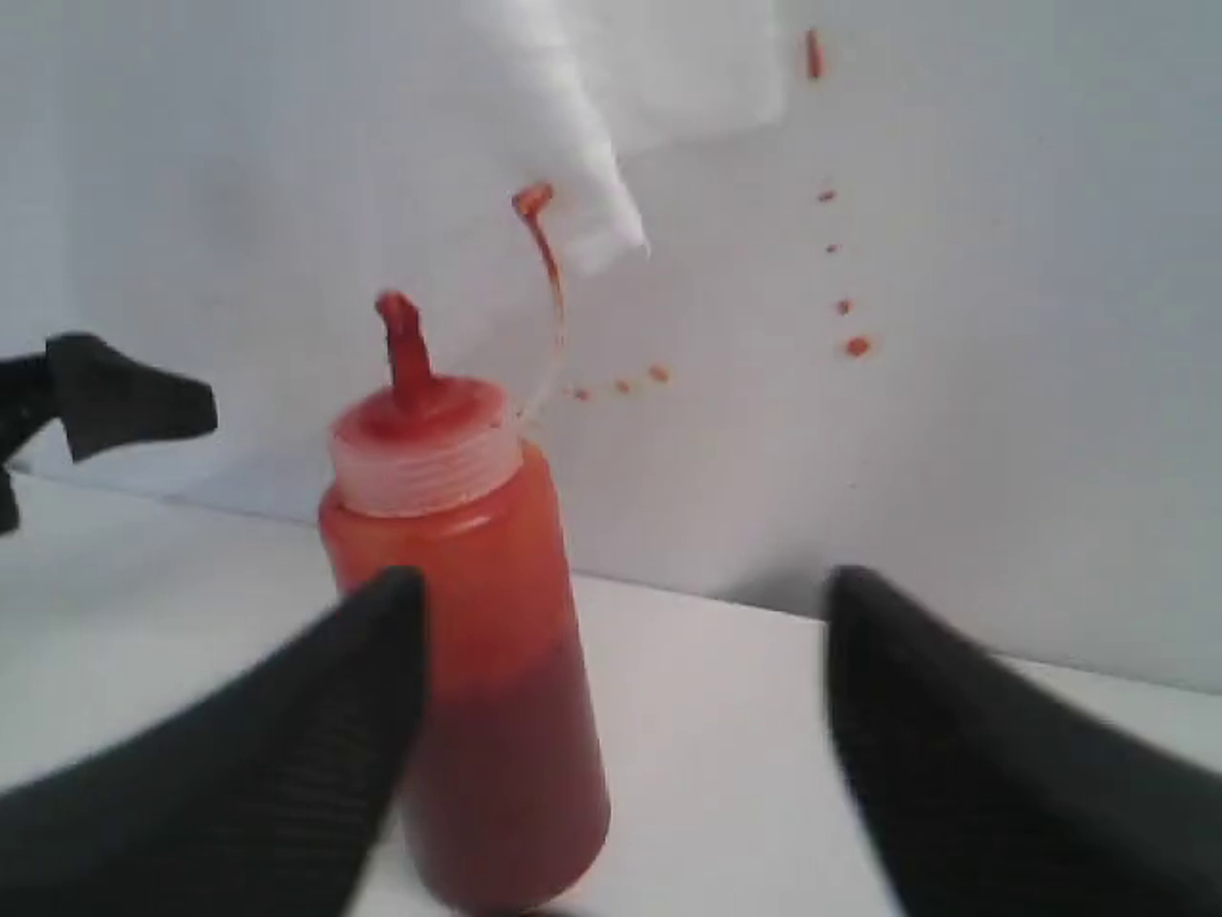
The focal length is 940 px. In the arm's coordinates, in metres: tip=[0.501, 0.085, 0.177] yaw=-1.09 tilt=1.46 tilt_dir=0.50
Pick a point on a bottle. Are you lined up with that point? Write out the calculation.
Bottle: at (466, 650)
Going straight down, the gripper lands: below the image
Gap right in the image ≈ -0.054 m
Gap up in the image ≈ 0.121 m
Image right, in the arm's axes = (cos(yaw), sin(yaw)) = (cos(-1.09), sin(-1.09)) = (0.462, -0.887)
Image up, in the arm's axes = (-sin(yaw), cos(yaw)) = (0.887, 0.462)
Move = gap right * image right + gap up * image up = -0.054 * (0.462, -0.887) + 0.121 * (0.887, 0.462) = (0.082, 0.104) m
Target = tip + move = (0.501, 0.085) + (0.082, 0.104) = (0.583, 0.189) m
Length of the move = sqrt(0.082^2 + 0.104^2) = 0.132 m
Lined up (within 0.02 m)? 0.132 >= 0.02, so no
